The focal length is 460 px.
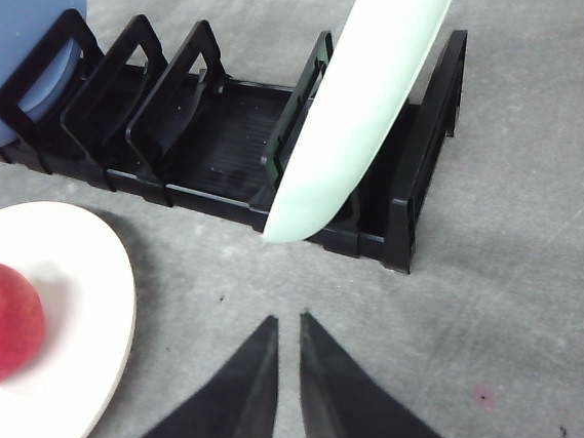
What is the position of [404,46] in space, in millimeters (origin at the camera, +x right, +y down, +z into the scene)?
(36, -55, 149)

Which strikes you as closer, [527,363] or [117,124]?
[527,363]

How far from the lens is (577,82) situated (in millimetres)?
319

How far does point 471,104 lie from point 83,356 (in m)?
0.31

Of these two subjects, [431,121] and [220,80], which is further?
[220,80]

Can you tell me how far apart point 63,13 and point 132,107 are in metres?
0.09

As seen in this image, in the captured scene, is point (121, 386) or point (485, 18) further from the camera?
point (485, 18)

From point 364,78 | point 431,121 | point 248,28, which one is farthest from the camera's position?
point 248,28

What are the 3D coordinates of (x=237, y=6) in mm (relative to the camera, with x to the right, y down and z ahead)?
(-52, -204, 446)

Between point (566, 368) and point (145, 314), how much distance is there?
0.24 m

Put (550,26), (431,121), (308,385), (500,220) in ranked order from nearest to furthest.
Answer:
(308,385), (431,121), (500,220), (550,26)

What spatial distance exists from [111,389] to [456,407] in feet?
0.61

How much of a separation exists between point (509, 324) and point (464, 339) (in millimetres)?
25

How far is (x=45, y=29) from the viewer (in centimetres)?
35.6

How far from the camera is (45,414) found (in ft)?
0.93

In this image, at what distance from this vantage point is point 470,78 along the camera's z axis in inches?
13.45

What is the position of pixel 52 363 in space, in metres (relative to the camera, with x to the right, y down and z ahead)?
(-0.155, 0.094, 0.301)

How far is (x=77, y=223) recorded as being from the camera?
326 mm

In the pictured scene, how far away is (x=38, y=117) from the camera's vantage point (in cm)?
37.4

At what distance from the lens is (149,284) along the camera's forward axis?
0.32 m

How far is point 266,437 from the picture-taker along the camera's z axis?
97 mm

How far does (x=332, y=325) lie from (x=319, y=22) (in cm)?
27.3

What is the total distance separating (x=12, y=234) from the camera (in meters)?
0.34
